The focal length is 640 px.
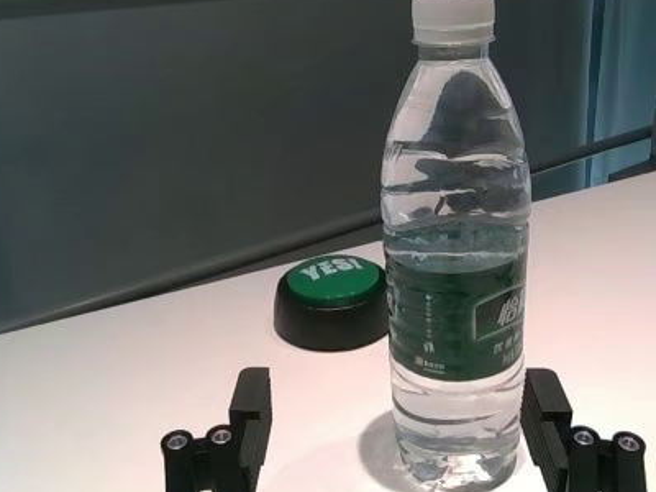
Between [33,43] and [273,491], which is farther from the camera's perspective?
[33,43]

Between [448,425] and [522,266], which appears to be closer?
[522,266]

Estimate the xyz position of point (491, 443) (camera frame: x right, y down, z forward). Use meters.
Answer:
(0.076, 0.091, 0.297)

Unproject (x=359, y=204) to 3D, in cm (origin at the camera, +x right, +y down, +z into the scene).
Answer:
(5.9, -7.7, 116.7)

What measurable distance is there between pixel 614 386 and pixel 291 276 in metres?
0.219

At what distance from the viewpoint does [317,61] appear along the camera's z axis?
104.0cm

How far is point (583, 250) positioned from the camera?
0.539 meters

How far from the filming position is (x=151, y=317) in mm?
488

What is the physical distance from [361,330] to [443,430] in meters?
0.138

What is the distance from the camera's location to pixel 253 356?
0.432m

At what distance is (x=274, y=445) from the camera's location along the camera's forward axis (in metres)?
0.354

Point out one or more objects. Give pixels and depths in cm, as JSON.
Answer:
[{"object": "bottle", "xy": [455, 246], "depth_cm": 25.4}]

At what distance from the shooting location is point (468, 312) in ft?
0.865

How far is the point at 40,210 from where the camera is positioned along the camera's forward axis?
911 millimetres

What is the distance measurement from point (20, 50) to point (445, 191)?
0.760 meters

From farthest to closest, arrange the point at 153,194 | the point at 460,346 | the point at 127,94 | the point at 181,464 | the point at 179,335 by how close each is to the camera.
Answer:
1. the point at 153,194
2. the point at 127,94
3. the point at 179,335
4. the point at 460,346
5. the point at 181,464

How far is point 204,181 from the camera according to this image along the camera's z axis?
1.015 m

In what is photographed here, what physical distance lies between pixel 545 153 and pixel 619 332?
42.77 inches
